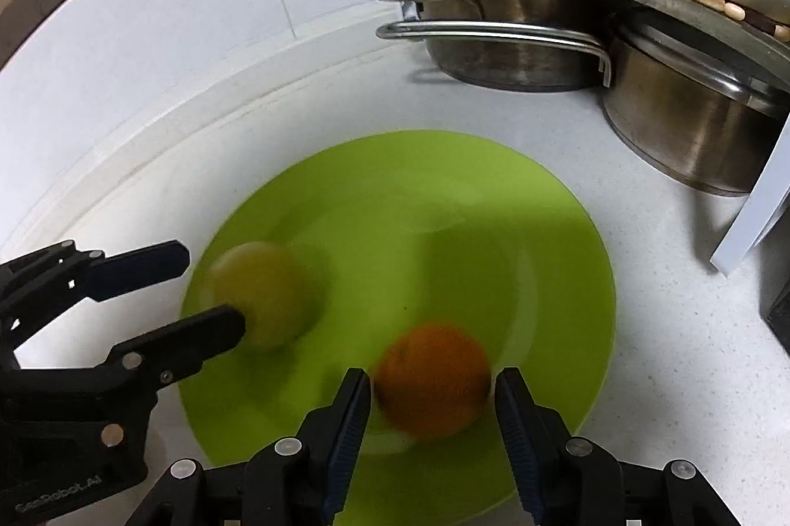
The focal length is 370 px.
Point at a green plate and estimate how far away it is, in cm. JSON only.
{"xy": [408, 227], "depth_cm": 19.5}
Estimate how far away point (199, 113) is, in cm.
32.0
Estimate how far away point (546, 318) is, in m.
0.149
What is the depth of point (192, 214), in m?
0.246
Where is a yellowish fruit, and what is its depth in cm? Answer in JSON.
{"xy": [260, 279], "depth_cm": 14.2}
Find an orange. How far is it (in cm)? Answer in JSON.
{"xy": [432, 378], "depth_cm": 11.7}
